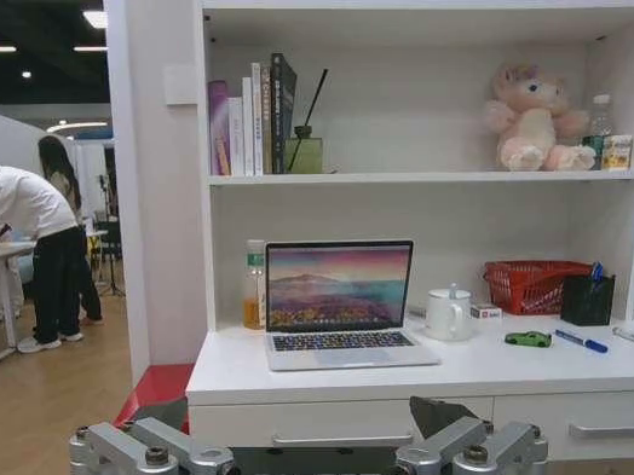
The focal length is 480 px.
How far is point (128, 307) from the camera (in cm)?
130.1
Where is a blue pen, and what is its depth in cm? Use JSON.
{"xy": [581, 341], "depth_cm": 95.1}
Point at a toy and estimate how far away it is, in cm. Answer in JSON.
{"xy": [528, 341], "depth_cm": 94.6}
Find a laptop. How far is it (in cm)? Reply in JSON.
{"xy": [341, 302], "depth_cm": 100.2}
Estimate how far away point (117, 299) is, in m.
5.043
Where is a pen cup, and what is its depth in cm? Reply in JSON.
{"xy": [586, 300], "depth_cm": 106.0}
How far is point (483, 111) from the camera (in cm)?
115.2
